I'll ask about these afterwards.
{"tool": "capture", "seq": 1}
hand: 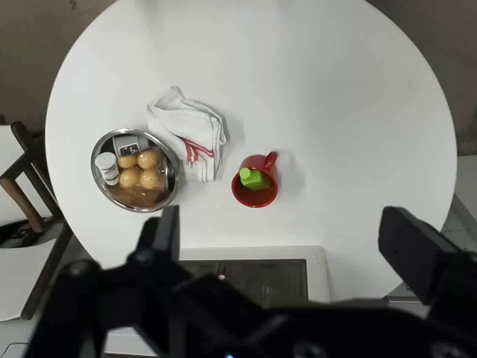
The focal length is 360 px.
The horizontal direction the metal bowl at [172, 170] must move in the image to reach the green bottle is right.
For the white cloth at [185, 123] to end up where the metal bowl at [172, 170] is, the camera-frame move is 3.2 centimeters to the left, 9.3 centimeters down and 4.9 centimeters forward.
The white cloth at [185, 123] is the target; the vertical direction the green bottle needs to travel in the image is up.
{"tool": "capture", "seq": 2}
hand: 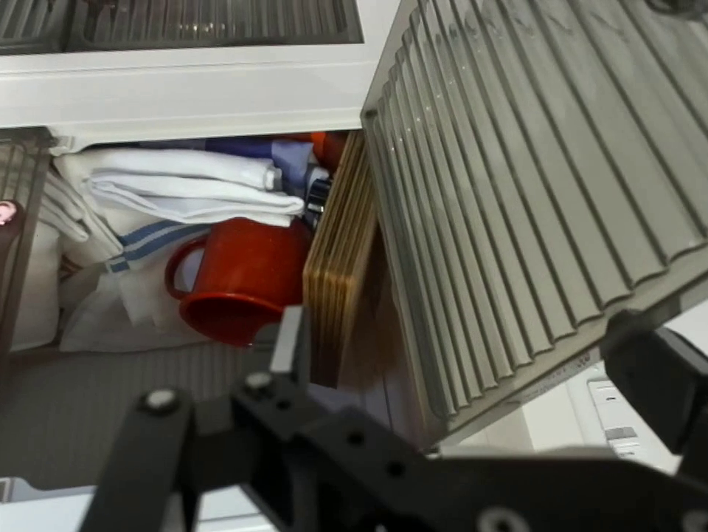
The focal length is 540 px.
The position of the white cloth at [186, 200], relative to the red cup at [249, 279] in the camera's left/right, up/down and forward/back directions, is 3.8 centimeters to the left, 5.0 centimeters up and 0.8 centimeters back.
